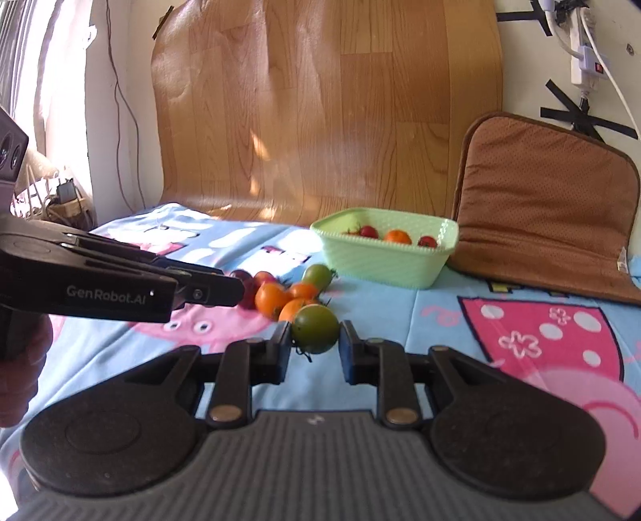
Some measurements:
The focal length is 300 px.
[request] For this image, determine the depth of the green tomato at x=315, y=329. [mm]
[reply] The camera is 134 mm from the green tomato at x=315, y=329.
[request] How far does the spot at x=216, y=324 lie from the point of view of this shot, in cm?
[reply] Maybe 26.1 cm.
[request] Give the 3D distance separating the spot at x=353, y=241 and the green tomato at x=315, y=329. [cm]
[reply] I get 19.1 cm.
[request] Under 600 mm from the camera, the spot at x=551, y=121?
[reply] Yes.
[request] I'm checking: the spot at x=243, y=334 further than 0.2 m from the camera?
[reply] Yes.
